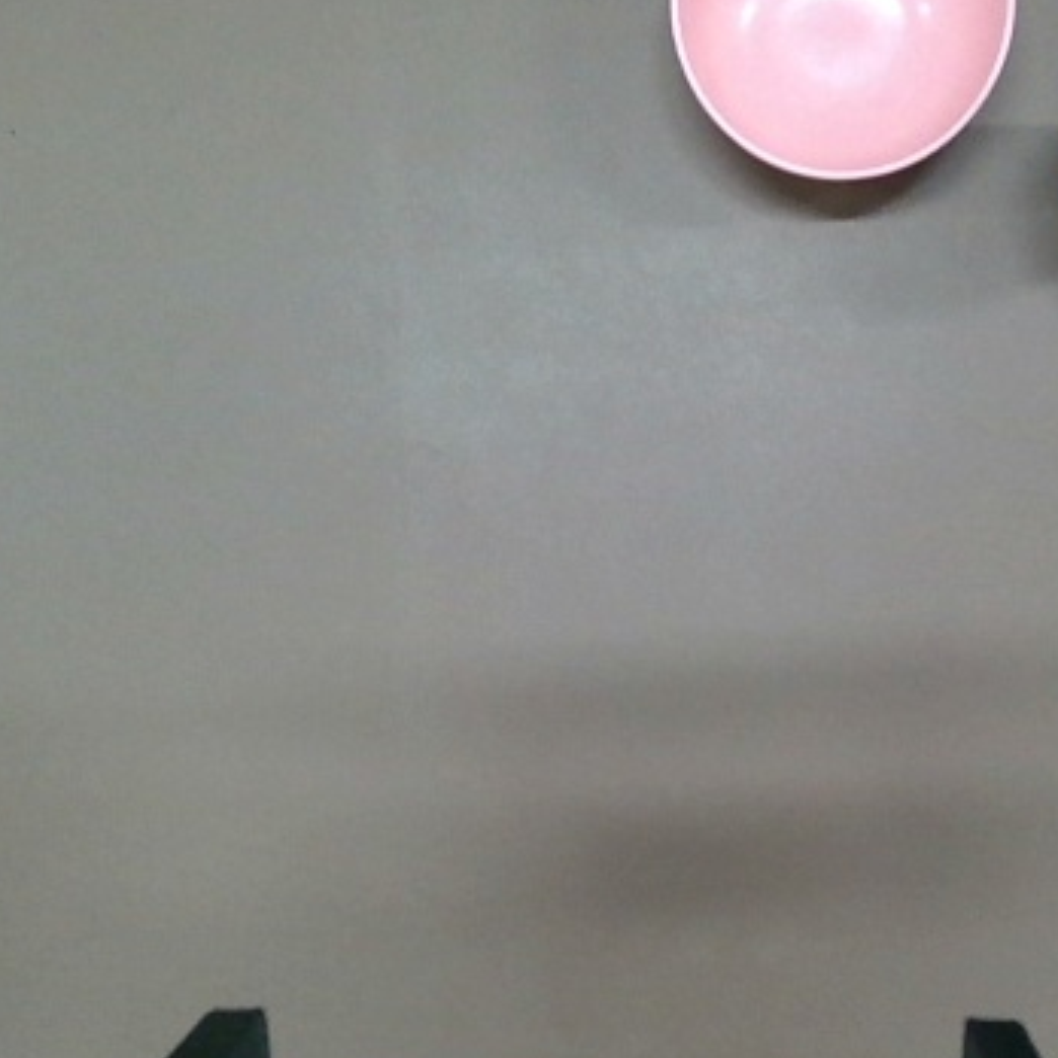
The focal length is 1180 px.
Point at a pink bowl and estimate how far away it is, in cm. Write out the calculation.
Position in the image: (840, 10)
Edges: (673, 30), (1010, 30)
Apparent size = 1010 - 673 = 337 px
Physical size ≈ 13.4 cm
Distance from the camera = focal length * physical size / apparent size = 1180 * 13.4 / 337 = 46.9 cm
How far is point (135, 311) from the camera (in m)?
0.53
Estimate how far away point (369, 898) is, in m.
0.56
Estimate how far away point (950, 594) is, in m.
0.54
